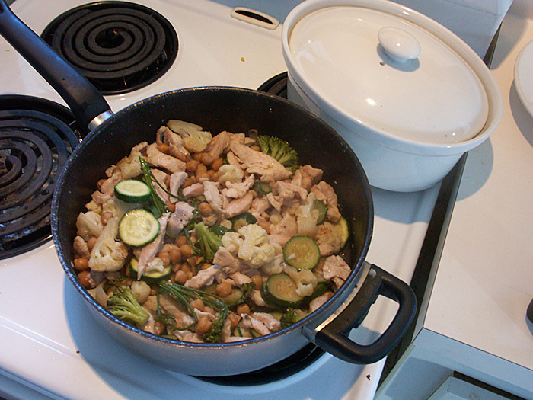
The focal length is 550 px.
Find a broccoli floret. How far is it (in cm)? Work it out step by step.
Location: (207, 241)
Opposite edges: (200, 222), (212, 260)
Size in the image = sqrt((212 - 200)^2 + (260 - 222)^2) = 40 px
Real size ≈ 3.7 cm
Depth = focal length * real size / size in the image = 550 * 3.7 / 40 = 50.9 cm
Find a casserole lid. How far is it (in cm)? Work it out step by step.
Location: (387, 74)
Opposite edges: (292, 30), (485, 120)
Size in the image = sqrt((485 - 292)^2 + (120 - 30)^2) = 213 px
Real size ≈ 20.2 cm
Depth = focal length * real size / size in the image = 550 * 20.2 / 213 = 52.2 cm
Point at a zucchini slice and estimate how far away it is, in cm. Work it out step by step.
Location: (281, 292)
Opposite edges: (264, 283), (301, 302)
Size in the image = sqrt((301 - 264)^2 + (302 - 283)^2) = 42 px
Real size ≈ 3.7 cm
Depth = focal length * real size / size in the image = 550 * 3.7 / 42 = 48.5 cm
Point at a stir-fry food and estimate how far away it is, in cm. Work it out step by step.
Location: (211, 236)
Opposite edges: (76, 236), (346, 236)
Size in the image = 346 - 76 = 270 px
Real size ≈ 25.2 cm
Depth = focal length * real size / size in the image = 550 * 25.2 / 270 = 51.3 cm
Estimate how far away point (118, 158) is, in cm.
56.3
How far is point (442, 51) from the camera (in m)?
0.555
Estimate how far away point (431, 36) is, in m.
0.569
